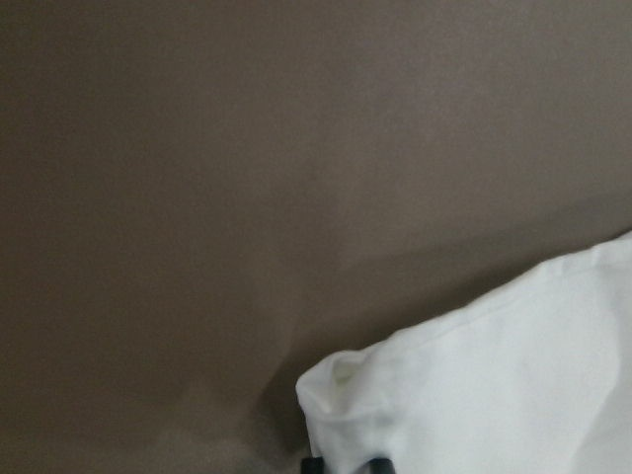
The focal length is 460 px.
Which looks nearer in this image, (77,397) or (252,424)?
(77,397)

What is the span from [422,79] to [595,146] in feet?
0.309

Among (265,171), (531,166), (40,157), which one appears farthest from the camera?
(531,166)

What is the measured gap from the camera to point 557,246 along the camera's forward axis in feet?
0.654

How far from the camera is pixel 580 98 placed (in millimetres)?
194

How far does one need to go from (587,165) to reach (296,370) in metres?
0.153

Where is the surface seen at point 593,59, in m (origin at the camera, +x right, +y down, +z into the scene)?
(0.118, -0.077, 0.194)

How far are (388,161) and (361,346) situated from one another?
6.8cm

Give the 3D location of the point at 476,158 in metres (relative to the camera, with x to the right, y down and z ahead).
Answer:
(0.062, -0.031, 0.178)

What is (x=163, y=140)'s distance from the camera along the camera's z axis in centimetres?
13.4

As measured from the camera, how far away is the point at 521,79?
0.594 feet

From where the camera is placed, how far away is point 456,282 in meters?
0.181

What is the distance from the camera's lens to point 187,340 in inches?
5.68

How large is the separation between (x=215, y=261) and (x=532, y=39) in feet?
0.490

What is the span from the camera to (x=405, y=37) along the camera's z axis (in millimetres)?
159

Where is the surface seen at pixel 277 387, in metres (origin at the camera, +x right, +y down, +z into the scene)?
(-0.013, 0.051, 0.158)

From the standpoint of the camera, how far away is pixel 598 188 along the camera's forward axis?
205 mm

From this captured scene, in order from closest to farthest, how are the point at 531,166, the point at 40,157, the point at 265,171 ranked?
the point at 40,157 → the point at 265,171 → the point at 531,166

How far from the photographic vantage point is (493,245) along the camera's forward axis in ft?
0.609

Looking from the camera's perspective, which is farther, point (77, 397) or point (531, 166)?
point (531, 166)

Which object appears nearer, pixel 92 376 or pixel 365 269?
pixel 92 376

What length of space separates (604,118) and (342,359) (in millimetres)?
156
